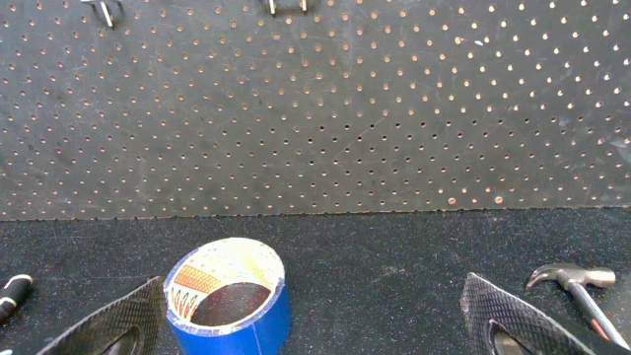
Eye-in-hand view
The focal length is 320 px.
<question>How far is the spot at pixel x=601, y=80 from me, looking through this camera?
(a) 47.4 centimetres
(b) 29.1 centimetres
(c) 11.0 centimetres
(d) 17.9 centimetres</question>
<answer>(b)</answer>
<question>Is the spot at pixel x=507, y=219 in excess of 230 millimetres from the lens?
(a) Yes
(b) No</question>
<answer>(a)</answer>
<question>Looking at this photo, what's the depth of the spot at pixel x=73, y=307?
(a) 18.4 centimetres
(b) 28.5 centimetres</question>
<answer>(b)</answer>
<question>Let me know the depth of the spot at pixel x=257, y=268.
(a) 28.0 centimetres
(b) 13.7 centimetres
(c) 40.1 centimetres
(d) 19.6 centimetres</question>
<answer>(a)</answer>
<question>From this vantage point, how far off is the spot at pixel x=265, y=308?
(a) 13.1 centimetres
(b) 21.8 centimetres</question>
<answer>(b)</answer>
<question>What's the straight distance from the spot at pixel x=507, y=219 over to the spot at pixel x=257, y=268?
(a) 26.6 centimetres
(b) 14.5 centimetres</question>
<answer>(a)</answer>
